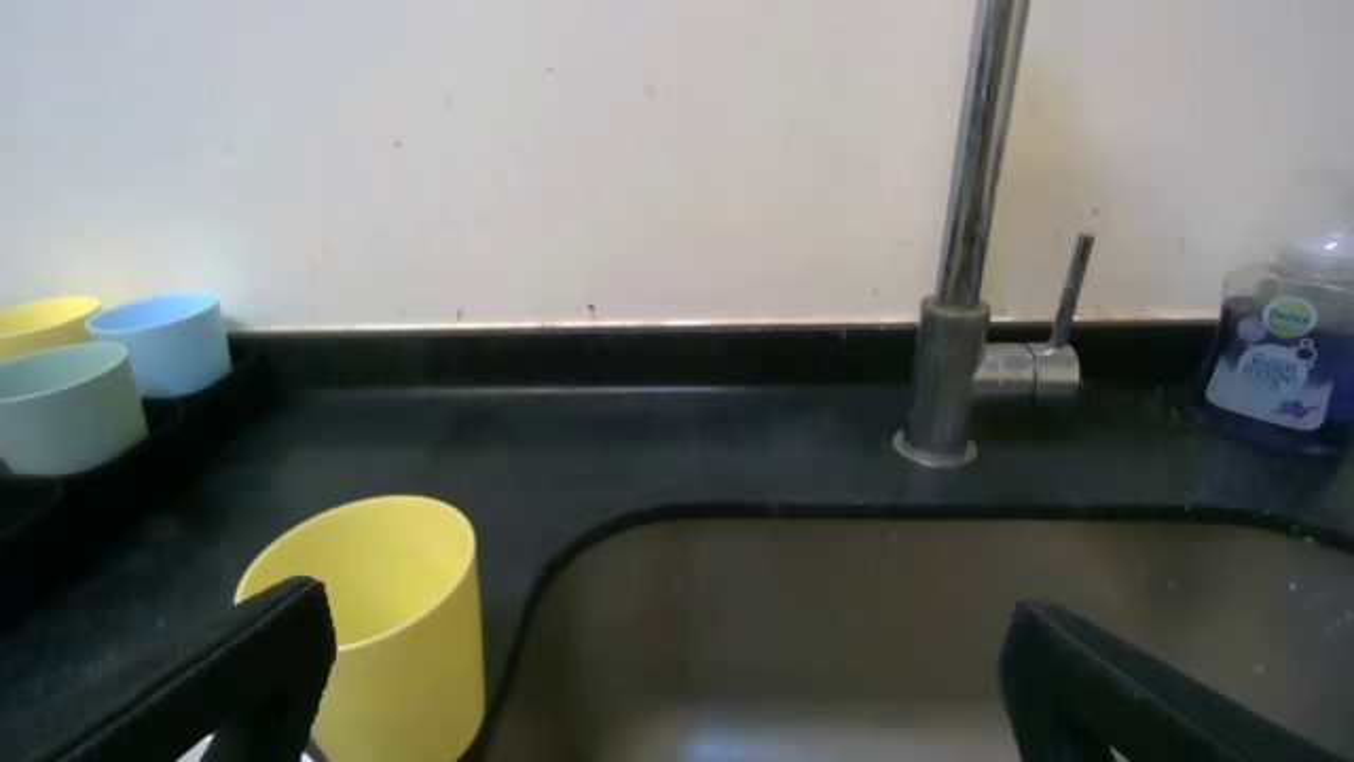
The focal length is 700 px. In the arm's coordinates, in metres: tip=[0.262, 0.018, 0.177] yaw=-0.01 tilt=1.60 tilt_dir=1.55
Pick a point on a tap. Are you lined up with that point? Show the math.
Tap: pixel (970, 233)
Going straight down, the gripper lands: below the picture
Offset right in the picture ≈ 0.147 m
Offset up in the picture ≈ 0.281 m
Picture right, in the arm's axes = (cos(yaw), sin(yaw)) = (cos(-0.01), sin(-0.01)) = (1.000, -0.010)
Picture up, in the arm's axes = (-sin(yaw), cos(yaw)) = (0.010, 1.000)
Move = offset right × picture right + offset up × picture up = 0.147 × (1.000, -0.010) + 0.281 × (0.010, 1.000) = (0.150, 0.280) m
Goal = tip + move = (0.262, 0.018) + (0.150, 0.280) = (0.412, 0.298) m
Length of the move = √(0.150² + 0.280²) = 0.318 m
Lined up (within 0.02 m)? 0.318 ≥ 0.02, so no
